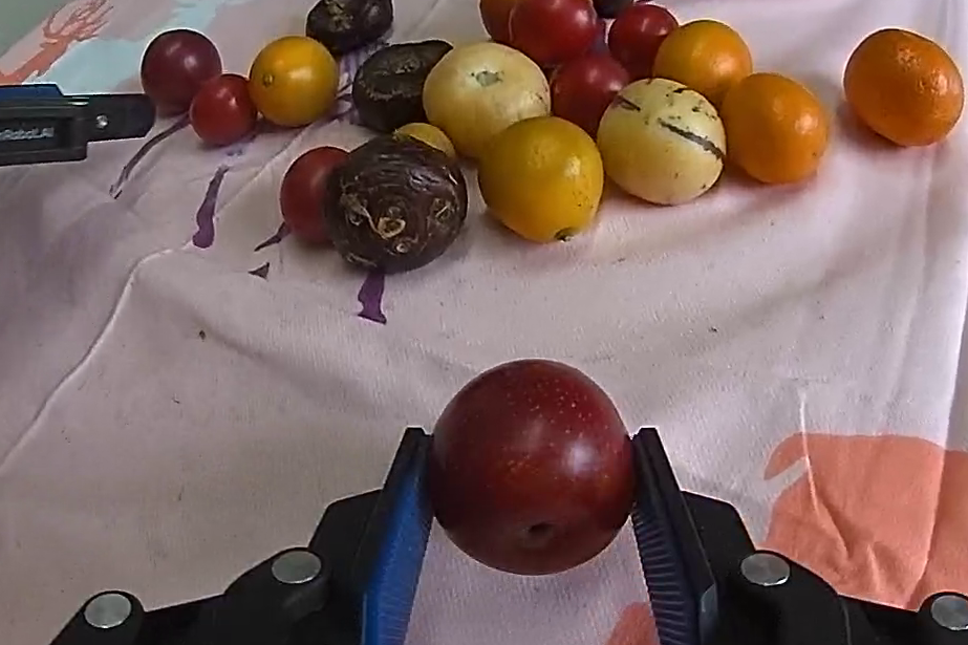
> Which would survive longer if the image were gradually cropped from the left: the orange at pixel <905, 87> or the dark purple wrinkled fruit at pixel <399, 196>?
the orange
> Working left-to-right across the frame, which of the dark purple wrinkled fruit at pixel <399, 196> and the orange at pixel <905, 87> gets handled last, the dark purple wrinkled fruit at pixel <399, 196> or the orange at pixel <905, 87>?
the orange
